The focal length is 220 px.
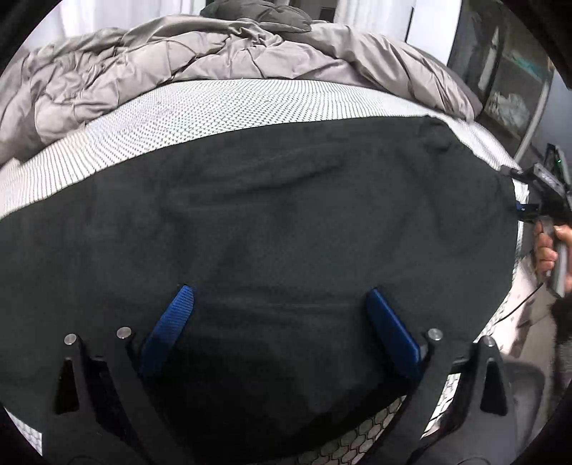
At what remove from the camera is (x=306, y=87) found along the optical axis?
533mm

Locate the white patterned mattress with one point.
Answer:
[179,111]

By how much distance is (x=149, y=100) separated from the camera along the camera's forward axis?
44.6cm

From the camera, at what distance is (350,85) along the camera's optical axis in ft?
2.041

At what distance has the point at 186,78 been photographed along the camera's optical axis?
0.515m

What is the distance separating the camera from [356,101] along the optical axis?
52.2 cm

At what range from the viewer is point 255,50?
52.0 cm

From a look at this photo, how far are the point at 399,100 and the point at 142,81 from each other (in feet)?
2.783

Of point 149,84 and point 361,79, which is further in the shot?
point 361,79

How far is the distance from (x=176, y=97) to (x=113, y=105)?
7.56 inches

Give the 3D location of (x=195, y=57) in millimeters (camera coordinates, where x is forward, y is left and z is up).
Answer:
(497, 267, 530)

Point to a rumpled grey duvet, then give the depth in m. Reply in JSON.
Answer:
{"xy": [179, 61], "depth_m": 0.473}

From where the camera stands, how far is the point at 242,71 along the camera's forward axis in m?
0.533

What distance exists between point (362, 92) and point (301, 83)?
20.7 cm

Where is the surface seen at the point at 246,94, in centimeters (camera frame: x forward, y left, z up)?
(46.9, 8.7, 32.9)

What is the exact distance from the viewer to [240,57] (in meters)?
0.518

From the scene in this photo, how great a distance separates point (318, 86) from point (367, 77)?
202mm

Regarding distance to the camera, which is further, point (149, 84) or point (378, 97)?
point (378, 97)
